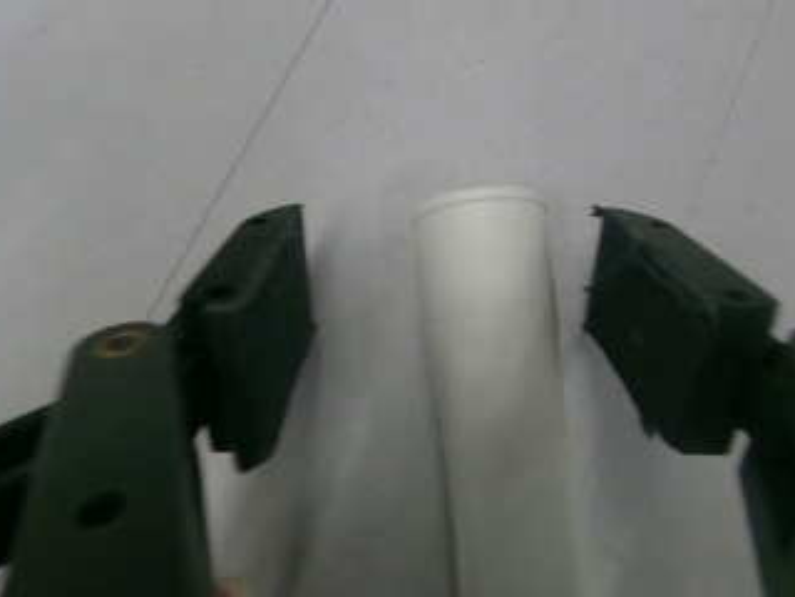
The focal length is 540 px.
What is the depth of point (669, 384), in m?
0.077
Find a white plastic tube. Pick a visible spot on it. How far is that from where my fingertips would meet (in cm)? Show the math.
Where the fingertips would meet: pixel (438, 275), depth ≈ 10.8 cm
White plastic tube: pixel (485, 279), depth ≈ 8.7 cm
Ahead = object depth - fingertip depth = 8.7 - 10.8 = -2.1 cm
Right of the fingertips ≈ 0.7 cm
Down from the fingertips ≈ 0.2 cm
Straight-line distance = √(ahead² + right² + down²) = √((-2.1)² + 0.7² + 0.2²) = 2.2 cm
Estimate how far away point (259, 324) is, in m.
0.073
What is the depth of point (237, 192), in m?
0.113
